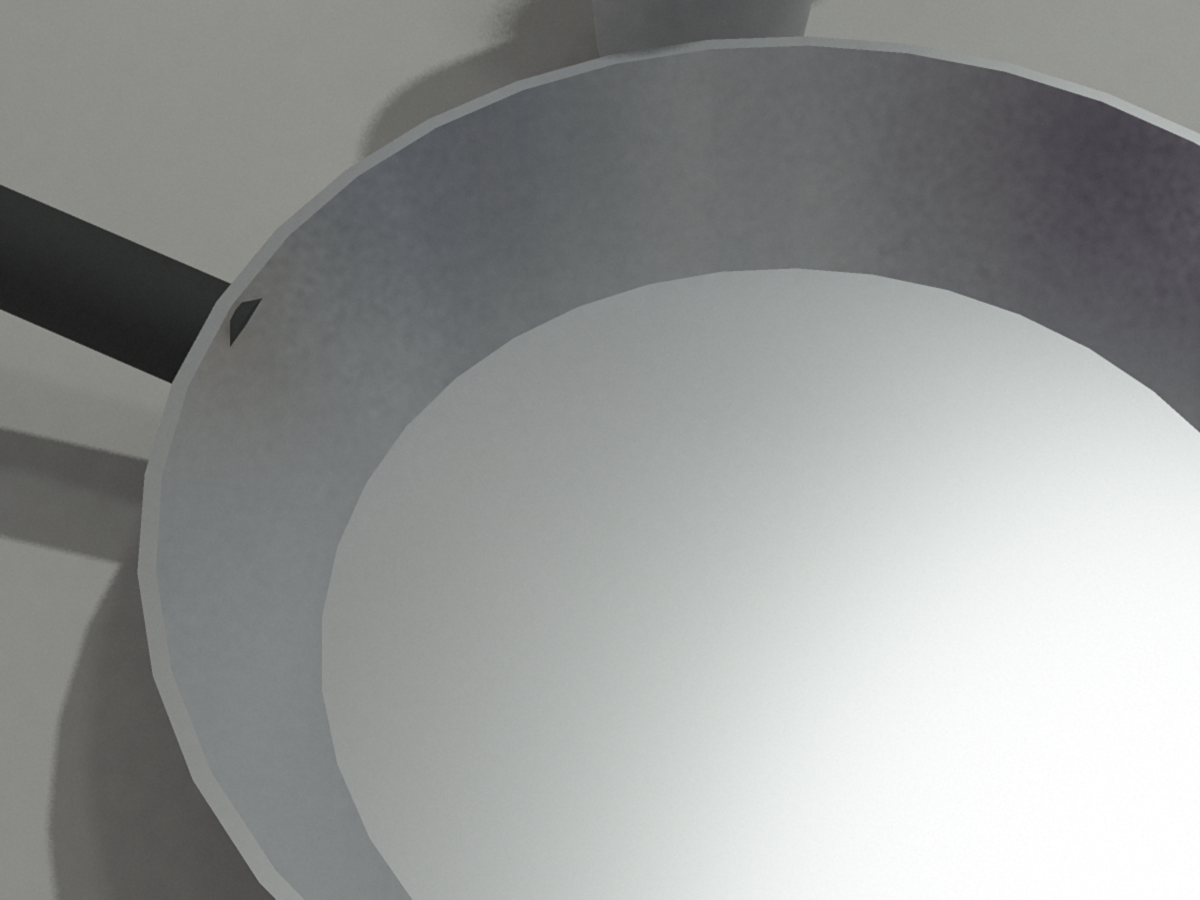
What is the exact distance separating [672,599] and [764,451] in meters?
0.041

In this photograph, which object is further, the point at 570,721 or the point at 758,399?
the point at 758,399

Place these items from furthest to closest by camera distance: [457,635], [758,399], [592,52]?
[592,52] → [758,399] → [457,635]

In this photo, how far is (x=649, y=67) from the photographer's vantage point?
0.438 m

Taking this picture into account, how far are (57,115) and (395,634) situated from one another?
170 millimetres

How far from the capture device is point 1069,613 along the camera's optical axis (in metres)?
0.401

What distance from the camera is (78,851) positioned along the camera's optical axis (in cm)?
36.9

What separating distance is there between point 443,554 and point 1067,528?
0.121 meters

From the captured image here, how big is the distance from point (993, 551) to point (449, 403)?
11.2 centimetres

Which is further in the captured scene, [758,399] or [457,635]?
[758,399]

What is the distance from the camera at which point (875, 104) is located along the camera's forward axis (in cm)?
44.4

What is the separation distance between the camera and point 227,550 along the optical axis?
37.5 centimetres

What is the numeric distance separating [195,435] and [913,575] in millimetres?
137

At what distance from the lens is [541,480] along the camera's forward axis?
0.419 m

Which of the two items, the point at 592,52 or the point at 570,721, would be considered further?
the point at 592,52

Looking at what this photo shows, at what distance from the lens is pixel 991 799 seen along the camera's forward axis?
14.75 inches

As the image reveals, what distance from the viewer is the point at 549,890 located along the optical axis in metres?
0.362

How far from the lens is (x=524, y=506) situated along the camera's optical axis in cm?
41.5

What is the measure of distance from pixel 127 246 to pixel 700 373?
0.118 m

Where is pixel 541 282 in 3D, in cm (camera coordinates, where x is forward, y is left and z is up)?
(44.3, 1.2, 3.5)

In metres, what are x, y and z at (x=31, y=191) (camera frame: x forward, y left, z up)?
(0.474, 0.126, 0.057)

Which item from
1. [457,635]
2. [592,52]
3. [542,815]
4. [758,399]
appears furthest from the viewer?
[592,52]

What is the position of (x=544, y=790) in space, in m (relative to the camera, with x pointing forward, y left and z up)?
(0.374, 0.010, -0.060)
